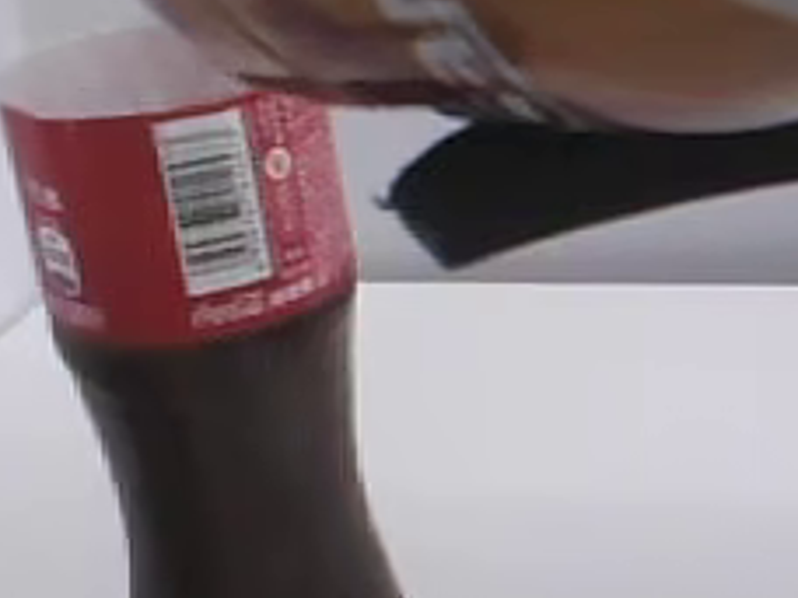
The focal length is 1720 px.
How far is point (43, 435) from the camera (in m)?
0.55
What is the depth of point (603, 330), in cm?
58.6
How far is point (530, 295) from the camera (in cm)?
61.8
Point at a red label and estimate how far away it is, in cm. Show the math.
Location: (187, 225)
Edge pixels: (30, 228), (348, 214)
Span in pixels = sqrt((348 - 30)^2 + (228 - 214)^2) = 318 px
Real span: about 5.9 cm
Depth = focal length * real span / span in pixels = 1720 * 5.9 / 318 = 31.9 cm
